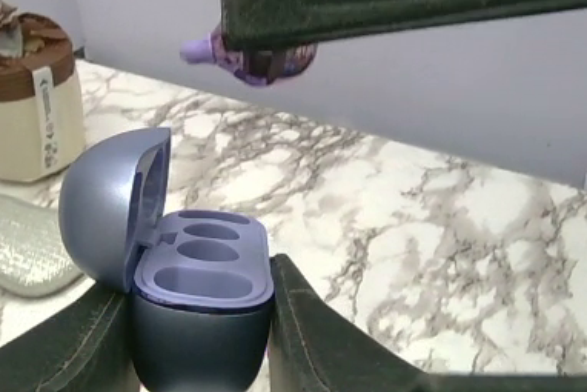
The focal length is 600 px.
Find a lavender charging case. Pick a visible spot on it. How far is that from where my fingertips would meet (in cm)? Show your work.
Where the fingertips would meet: pixel (205, 271), depth ~ 14.9 cm
Lavender charging case: pixel (191, 268), depth ~ 11.5 cm
Forward = object depth - fingertip depth = 11.5 - 14.9 = -3.4 cm
Right of the fingertips ~ -0.1 cm
Down from the fingertips ~ -0.5 cm
Distance = sqrt(forward**2 + right**2 + down**2) = sqrt((-3.4)**2 + (-0.1)**2 + (-0.5)**2) = 3.4 cm
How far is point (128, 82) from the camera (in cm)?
75.5
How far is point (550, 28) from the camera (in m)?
0.546
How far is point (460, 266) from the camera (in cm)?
47.2
